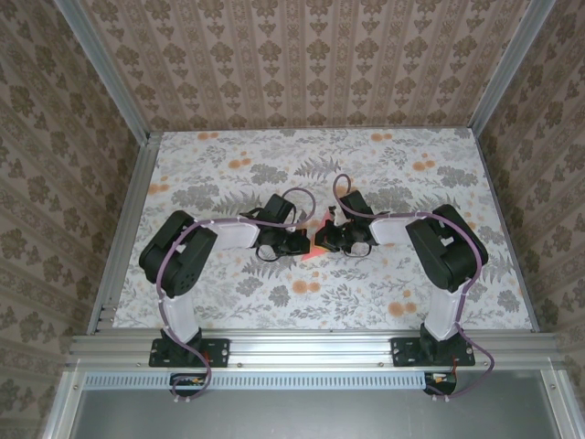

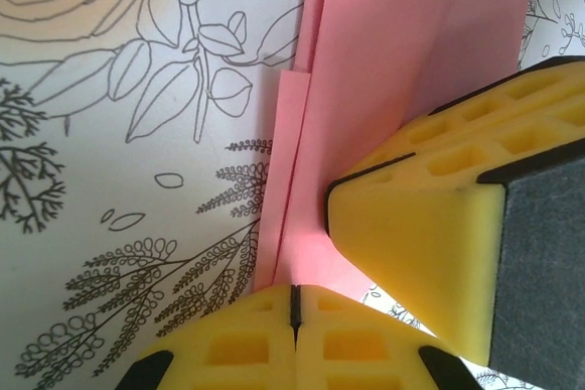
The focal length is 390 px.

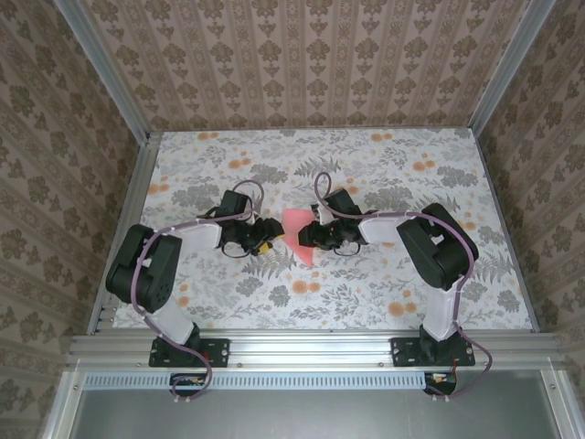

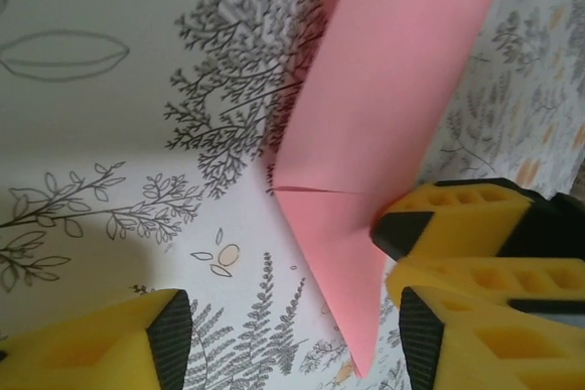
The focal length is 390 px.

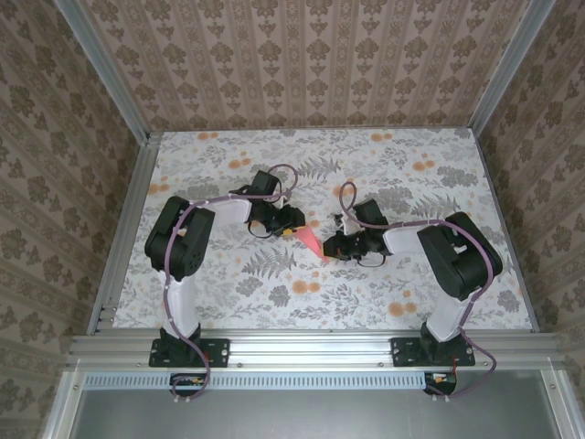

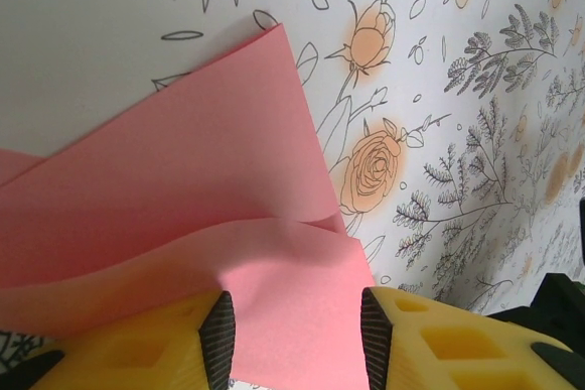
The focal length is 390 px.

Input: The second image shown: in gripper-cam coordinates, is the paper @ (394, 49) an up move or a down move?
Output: up
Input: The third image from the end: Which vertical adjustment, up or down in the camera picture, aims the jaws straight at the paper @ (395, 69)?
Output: up
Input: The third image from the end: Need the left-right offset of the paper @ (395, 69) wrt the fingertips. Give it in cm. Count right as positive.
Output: 3.5
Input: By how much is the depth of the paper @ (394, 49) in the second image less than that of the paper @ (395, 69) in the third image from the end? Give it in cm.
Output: 3.6
